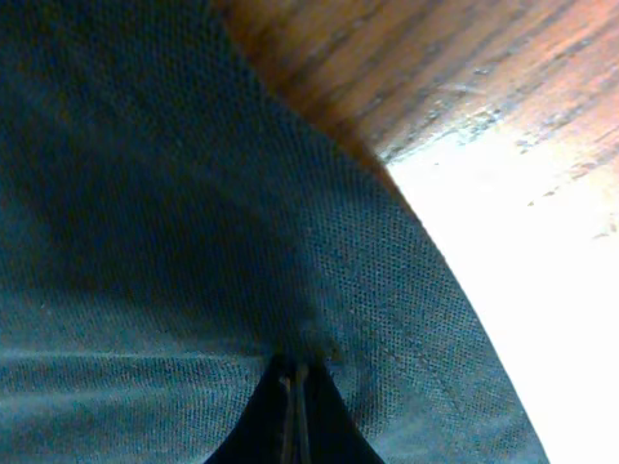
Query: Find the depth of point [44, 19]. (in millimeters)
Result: about 54 mm
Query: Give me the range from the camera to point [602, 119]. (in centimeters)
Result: about 6.2 cm
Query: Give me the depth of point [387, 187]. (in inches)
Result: about 2.7 in
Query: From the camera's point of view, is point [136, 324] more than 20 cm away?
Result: no
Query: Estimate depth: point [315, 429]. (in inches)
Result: about 2.4 in
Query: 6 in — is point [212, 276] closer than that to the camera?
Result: yes
